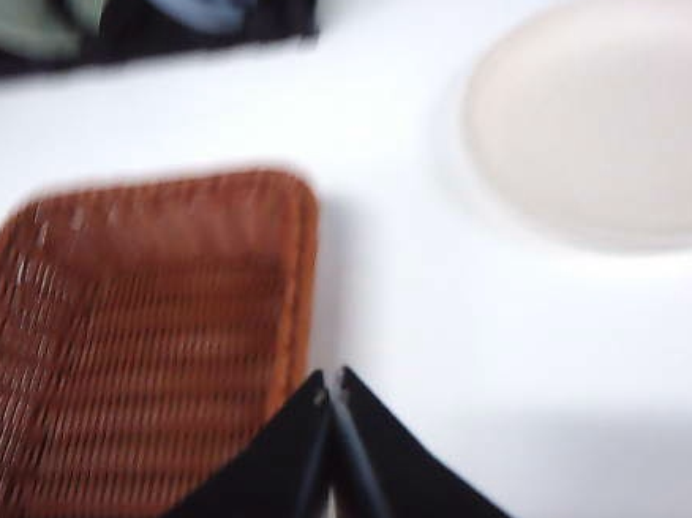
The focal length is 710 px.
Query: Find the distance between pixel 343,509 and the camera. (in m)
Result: Maybe 0.111 meters.
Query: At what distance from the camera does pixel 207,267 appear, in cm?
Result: Estimated at 44.6 centimeters.
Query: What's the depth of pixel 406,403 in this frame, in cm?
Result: Approximately 37.3 centimeters.
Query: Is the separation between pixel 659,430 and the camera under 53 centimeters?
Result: Yes.
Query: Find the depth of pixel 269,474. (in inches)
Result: Looks like 3.5 inches.
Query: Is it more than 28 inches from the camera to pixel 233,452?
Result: No.
